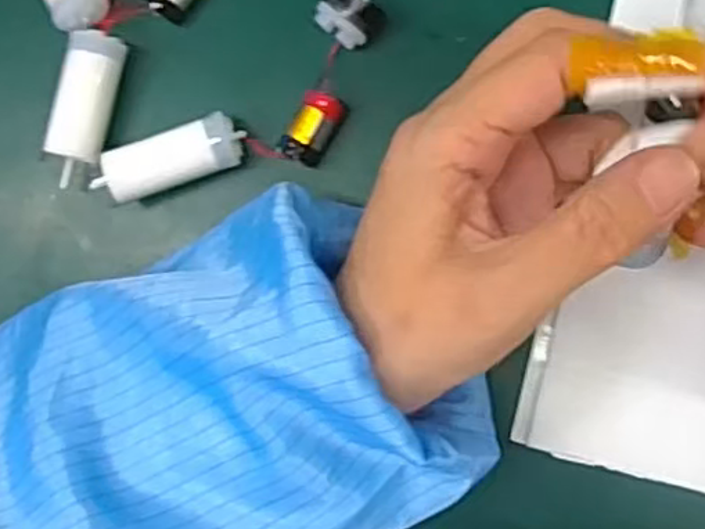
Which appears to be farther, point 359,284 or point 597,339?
point 597,339

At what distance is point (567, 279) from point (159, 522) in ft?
0.443

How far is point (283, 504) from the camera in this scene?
25.3cm

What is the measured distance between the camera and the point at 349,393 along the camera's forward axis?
0.227 metres

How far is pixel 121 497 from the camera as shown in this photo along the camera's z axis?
0.260 meters

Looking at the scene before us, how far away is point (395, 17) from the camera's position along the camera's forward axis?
0.331m

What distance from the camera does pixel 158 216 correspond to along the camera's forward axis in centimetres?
34.7

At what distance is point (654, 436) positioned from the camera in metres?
0.316

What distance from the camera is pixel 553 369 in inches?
12.57

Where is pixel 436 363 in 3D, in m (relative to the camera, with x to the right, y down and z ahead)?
(0.022, 0.025, 0.228)

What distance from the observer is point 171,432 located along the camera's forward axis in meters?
0.262

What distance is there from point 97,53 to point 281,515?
0.599 feet

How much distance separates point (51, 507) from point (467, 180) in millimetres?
151

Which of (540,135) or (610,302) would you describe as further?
(610,302)

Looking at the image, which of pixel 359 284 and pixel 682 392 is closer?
pixel 359 284

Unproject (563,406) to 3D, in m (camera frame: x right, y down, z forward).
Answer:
(0.076, 0.050, 0.319)

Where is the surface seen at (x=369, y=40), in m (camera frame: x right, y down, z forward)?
(0.007, -0.085, 0.328)

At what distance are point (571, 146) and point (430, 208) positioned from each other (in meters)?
0.061

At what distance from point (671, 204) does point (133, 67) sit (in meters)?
0.216

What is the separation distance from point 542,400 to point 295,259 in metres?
0.127

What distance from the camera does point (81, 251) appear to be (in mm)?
342
